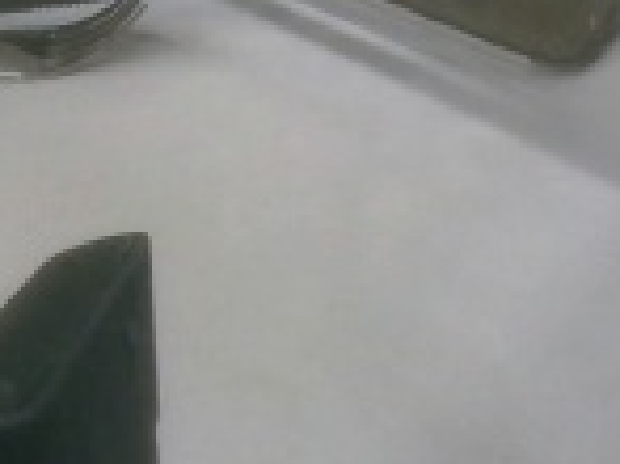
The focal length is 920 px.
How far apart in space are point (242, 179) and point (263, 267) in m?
0.03

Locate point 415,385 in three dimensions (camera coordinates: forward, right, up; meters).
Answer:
(0.189, 0.022, -0.032)

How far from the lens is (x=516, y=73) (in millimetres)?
241

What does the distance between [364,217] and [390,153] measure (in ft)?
0.07

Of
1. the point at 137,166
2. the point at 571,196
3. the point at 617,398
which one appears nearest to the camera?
the point at 617,398

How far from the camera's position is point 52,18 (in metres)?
0.30

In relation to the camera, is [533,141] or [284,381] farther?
[533,141]

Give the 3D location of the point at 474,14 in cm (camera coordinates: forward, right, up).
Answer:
(24.3, 4.4, 5.8)

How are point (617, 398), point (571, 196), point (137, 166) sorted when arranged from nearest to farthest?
1. point (617, 398)
2. point (571, 196)
3. point (137, 166)

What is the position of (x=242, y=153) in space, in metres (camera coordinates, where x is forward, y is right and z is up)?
(0.242, -0.017, 0.021)

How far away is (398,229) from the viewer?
0.22m

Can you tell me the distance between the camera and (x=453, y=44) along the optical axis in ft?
0.83

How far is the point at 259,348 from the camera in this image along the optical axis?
0.20 m

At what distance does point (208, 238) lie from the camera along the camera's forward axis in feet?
0.74

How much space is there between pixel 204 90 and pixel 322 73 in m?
0.03

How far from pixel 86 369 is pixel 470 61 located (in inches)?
7.47

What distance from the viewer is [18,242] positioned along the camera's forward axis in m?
0.24

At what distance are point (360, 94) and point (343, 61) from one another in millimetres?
16

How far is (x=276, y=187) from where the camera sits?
232mm

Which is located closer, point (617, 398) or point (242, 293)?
point (617, 398)

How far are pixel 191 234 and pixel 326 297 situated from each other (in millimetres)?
41

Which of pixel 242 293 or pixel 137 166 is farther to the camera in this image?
pixel 137 166

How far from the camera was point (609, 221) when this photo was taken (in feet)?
0.67
